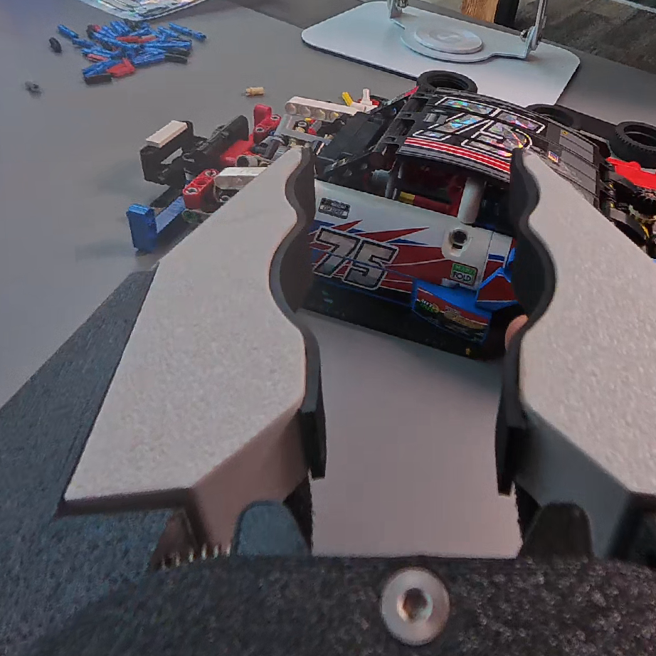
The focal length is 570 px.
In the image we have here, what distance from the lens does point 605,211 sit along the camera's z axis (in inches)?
8.52

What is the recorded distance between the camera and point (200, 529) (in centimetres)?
7.3

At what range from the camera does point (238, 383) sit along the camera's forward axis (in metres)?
0.080

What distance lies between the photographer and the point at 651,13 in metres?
2.922

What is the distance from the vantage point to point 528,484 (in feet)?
0.258

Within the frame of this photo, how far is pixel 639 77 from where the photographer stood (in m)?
0.457

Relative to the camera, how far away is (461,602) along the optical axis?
55mm

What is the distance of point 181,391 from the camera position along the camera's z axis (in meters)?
0.080

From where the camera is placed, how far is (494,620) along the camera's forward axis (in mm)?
53
